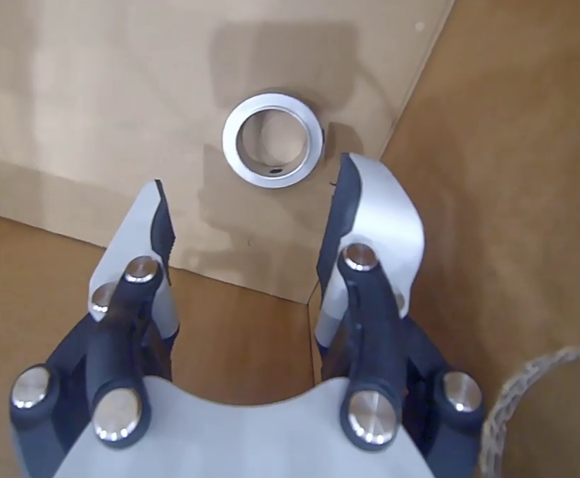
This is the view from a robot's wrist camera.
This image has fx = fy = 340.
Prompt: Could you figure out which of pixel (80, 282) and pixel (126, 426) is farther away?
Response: Pixel (80, 282)

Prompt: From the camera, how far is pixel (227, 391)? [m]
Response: 0.176 metres

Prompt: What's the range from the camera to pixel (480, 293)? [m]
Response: 0.094 metres

